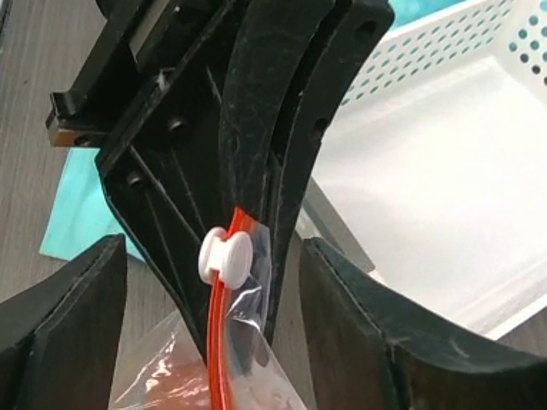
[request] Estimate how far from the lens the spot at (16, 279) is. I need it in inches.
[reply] 15 inches.
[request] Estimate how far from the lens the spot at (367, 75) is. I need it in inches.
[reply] 17 inches.
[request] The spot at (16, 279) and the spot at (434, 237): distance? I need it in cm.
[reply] 31 centimeters.
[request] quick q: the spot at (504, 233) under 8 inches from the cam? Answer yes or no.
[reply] No.
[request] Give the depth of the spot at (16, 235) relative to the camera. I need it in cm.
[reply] 40 centimeters.
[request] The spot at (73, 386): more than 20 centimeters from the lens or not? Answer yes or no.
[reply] No.
